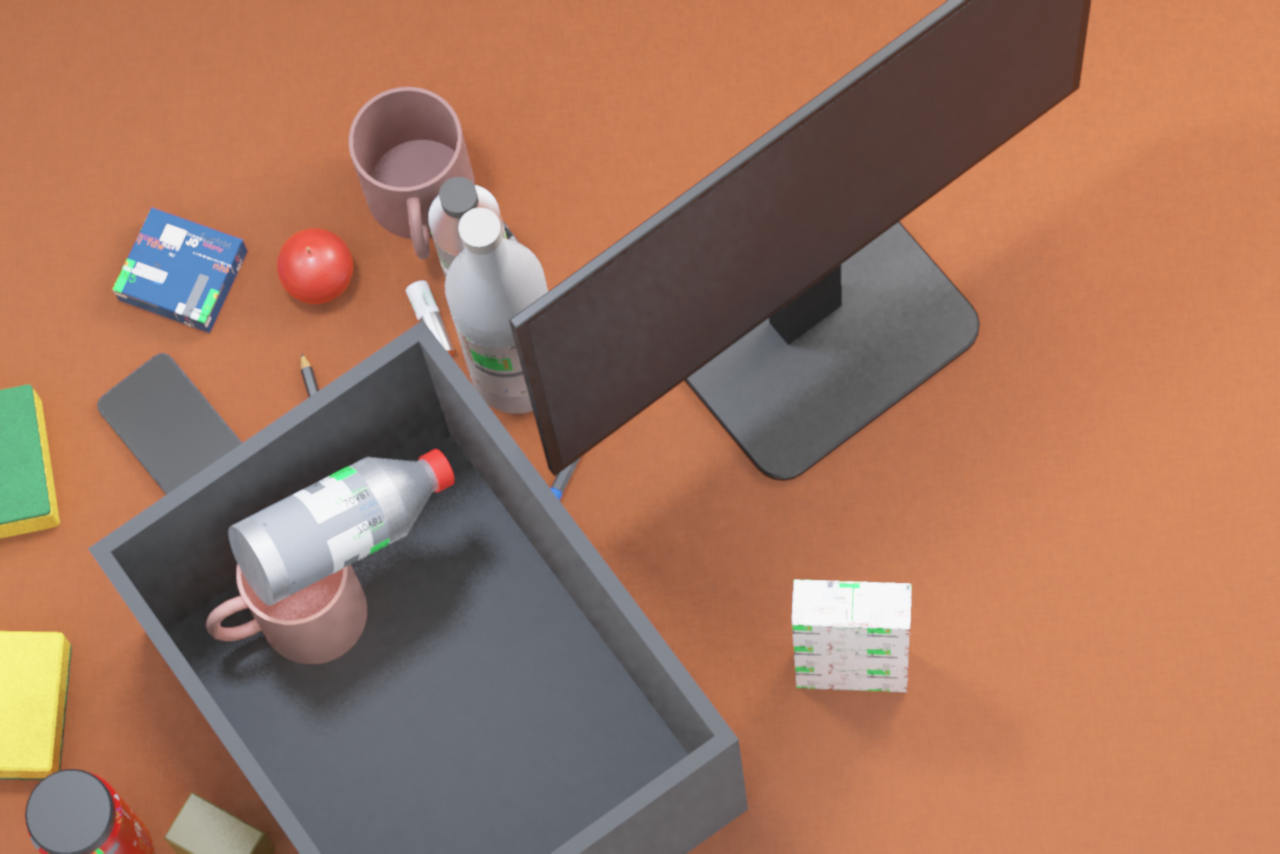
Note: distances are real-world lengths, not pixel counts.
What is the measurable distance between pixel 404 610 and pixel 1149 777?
1.953 feet

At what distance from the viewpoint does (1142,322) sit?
9.339ft

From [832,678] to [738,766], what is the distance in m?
0.17

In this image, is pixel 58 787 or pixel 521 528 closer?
pixel 58 787

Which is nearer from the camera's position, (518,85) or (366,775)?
(366,775)

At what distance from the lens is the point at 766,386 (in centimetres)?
283.7

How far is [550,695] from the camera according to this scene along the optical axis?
2771mm

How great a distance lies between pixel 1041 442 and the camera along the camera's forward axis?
2818 mm

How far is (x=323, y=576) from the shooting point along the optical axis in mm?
2655

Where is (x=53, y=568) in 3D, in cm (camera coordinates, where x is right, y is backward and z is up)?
(-46.8, -283.3, -11.3)

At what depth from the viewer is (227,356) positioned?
288.4cm

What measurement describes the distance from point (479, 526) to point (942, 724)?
399 millimetres

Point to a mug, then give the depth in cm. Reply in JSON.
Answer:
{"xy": [407, 159], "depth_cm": 292.8}

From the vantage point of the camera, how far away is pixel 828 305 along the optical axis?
2.83m

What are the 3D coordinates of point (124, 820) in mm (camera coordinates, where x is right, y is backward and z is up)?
(-383, -2637, -293)

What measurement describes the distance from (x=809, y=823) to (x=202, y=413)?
59.2 centimetres

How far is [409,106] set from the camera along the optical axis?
9.414ft
